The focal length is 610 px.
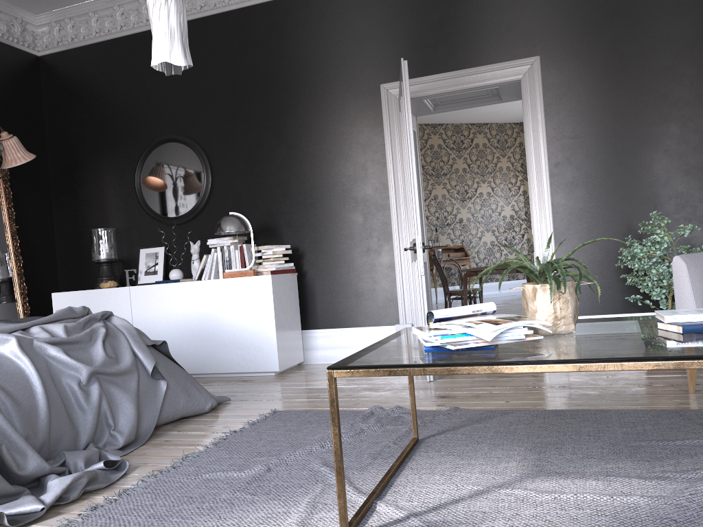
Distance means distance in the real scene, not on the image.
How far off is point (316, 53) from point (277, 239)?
179 cm

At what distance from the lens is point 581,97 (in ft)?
16.5

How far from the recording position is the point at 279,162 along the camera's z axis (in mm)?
5902

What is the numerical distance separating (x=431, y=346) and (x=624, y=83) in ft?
12.8

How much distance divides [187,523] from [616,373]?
3170mm

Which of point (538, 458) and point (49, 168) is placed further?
point (49, 168)

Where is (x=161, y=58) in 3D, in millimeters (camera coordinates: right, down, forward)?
(-855, -978, 2741)

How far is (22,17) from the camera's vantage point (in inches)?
255

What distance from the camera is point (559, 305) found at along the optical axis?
222 cm

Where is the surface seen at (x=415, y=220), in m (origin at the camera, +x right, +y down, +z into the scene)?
(0.46, -0.40, 4.45)

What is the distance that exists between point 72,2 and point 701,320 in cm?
669

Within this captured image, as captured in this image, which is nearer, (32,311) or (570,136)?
(570,136)

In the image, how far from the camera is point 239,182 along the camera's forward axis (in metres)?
6.05

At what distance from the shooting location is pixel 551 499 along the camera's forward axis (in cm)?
213

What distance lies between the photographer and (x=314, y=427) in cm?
341

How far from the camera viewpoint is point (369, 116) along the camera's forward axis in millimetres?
5606

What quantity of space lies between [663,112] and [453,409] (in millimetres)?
3112

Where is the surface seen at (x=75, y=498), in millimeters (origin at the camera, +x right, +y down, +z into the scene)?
(-1146, 927, 2530)

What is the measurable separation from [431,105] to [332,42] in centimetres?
110

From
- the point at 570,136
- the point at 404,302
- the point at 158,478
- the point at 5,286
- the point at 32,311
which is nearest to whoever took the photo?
the point at 158,478

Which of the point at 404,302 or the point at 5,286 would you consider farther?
the point at 5,286

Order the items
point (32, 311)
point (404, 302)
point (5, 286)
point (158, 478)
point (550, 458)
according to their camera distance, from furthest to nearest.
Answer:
1. point (32, 311)
2. point (5, 286)
3. point (404, 302)
4. point (158, 478)
5. point (550, 458)

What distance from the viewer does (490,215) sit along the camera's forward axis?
1364cm
